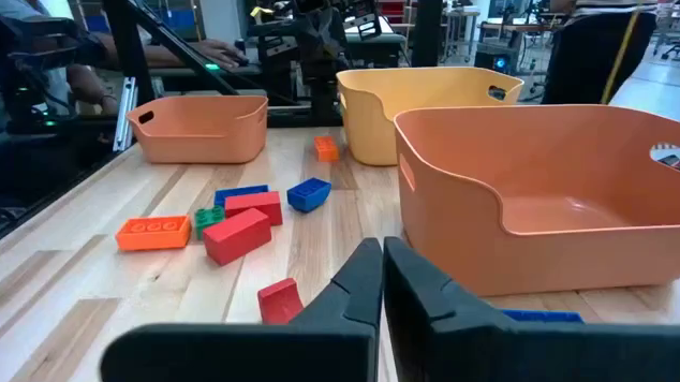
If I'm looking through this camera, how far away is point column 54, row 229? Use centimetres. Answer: 39.6
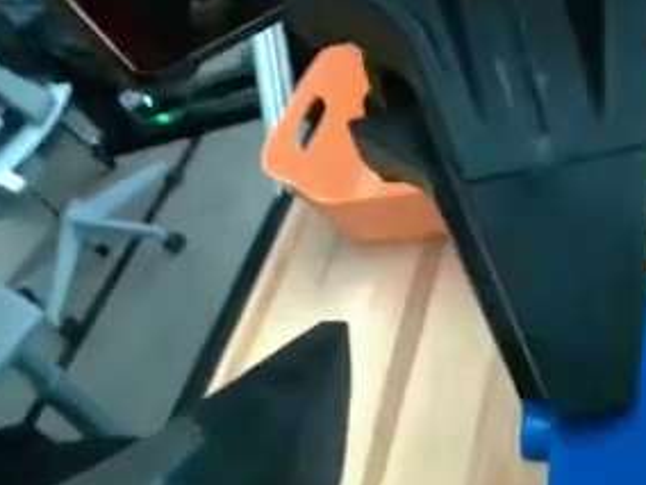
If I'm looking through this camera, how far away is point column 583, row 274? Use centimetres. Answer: 9.5
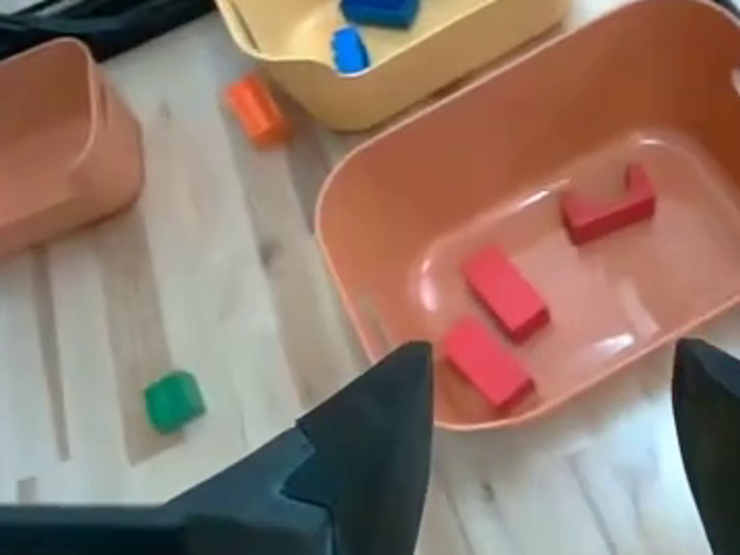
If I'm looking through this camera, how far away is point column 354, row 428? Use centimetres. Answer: 7.6
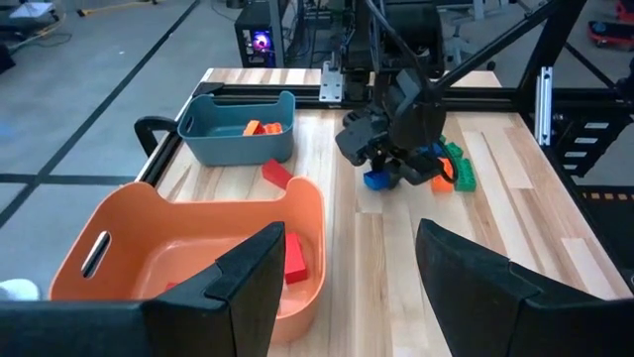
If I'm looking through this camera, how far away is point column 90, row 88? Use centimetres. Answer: 252.1
